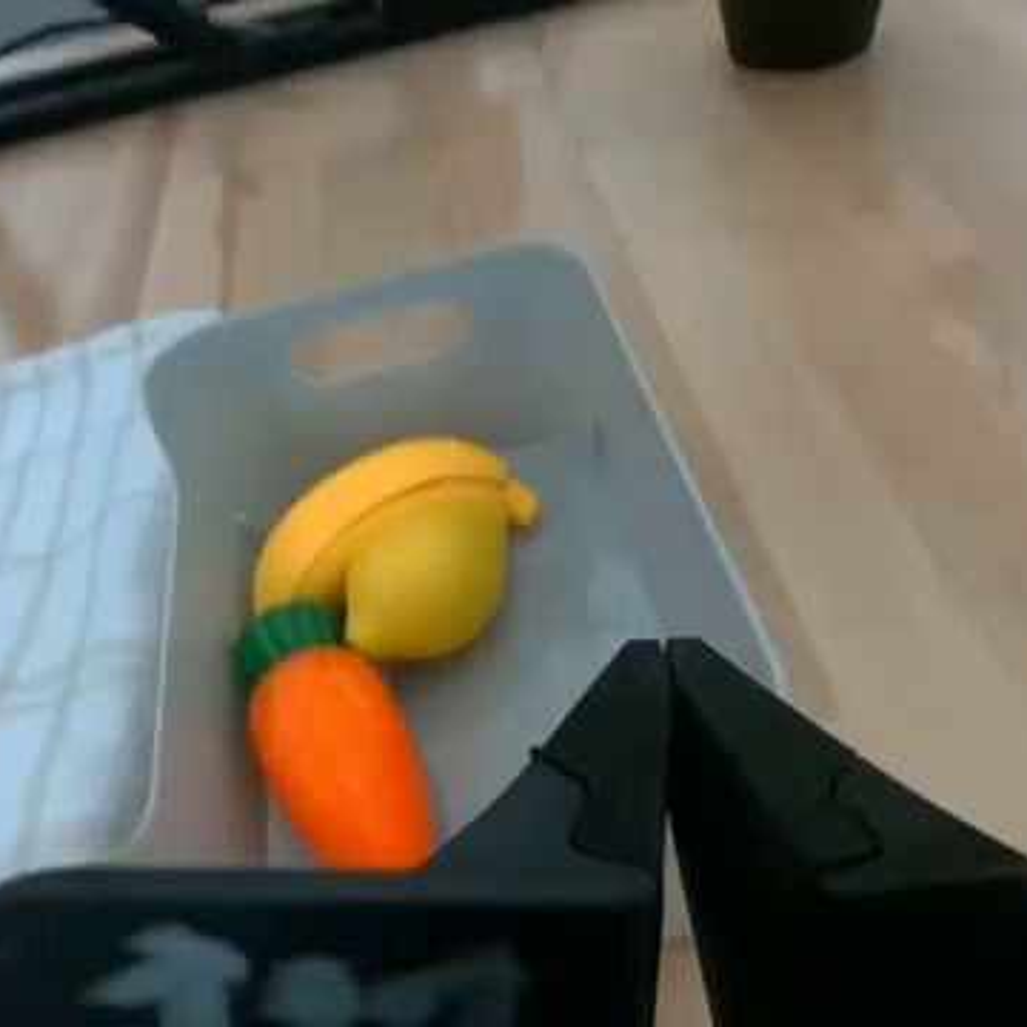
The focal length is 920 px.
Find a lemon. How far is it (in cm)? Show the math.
Pixel: (429, 569)
Edge pixels: (427, 500), (427, 657)
Apparent size = 657 - 500 = 157 px
True size ≈ 4.8 cm
Distance = focal length · true size / apparent size = 920 · 4.8 / 157 = 28.1 cm
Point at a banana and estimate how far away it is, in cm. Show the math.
Pixel: (423, 469)
Edge pixels: (255, 568), (506, 465)
Apparent size = √((506 - 255)² + (568 - 465)²) = 271 px
True size ≈ 8.3 cm
Distance = focal length · true size / apparent size = 920 · 8.3 / 271 = 28.2 cm
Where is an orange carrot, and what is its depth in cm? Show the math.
Pixel: (326, 723)
Edge pixels: (260, 766), (403, 718)
Apparent size = √((403 - 260)² + (766 - 718)²) = 151 px
True size ≈ 3.7 cm
Distance = focal length · true size / apparent size = 920 · 3.7 / 151 = 22.5 cm
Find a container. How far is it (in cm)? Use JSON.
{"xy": [529, 386], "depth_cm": 32.9}
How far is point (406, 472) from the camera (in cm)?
28.6
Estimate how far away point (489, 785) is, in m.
0.25
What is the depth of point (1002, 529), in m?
0.28
